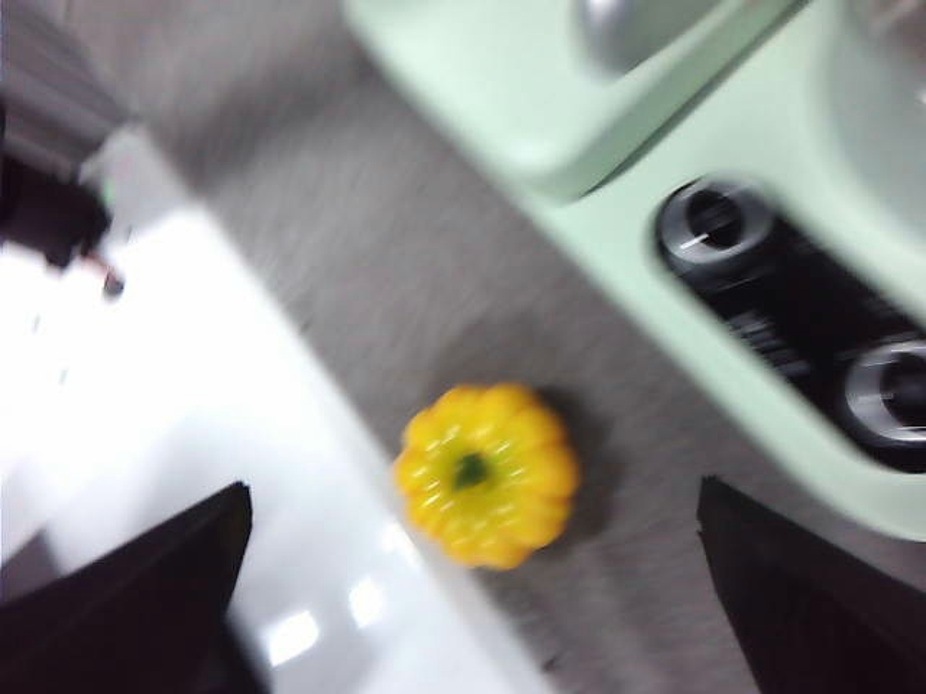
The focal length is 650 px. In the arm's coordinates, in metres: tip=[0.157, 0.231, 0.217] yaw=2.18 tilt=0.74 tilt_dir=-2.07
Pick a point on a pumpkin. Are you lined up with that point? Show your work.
Pumpkin: at (488, 473)
Going straight down, the gripper lands at: (634, 518)
Gap right in the picture ≈ -0.053 m
Gap up in the picture ≈ 0.017 m
Picture right, in the arm's axes = (cos(yaw), sin(yaw)) = (cos(2.18), sin(2.18)) = (-0.572, 0.820)
Picture up, in the arm's axes = (-sin(yaw), cos(yaw)) = (-0.820, -0.572)
Move = gap right × picture right + gap up × picture up = -0.053 × (-0.572, 0.820) + 0.017 × (-0.820, -0.572) = (0.016, -0.053) m
New position = tip + move = (0.157, 0.231) + (0.016, -0.053) = (0.173, 0.178) m
Distance to move = √(0.016² + (-0.053)²) = 0.055 m
Lined up (within 0.02 m)? 0.055 ≥ 0.02, so no
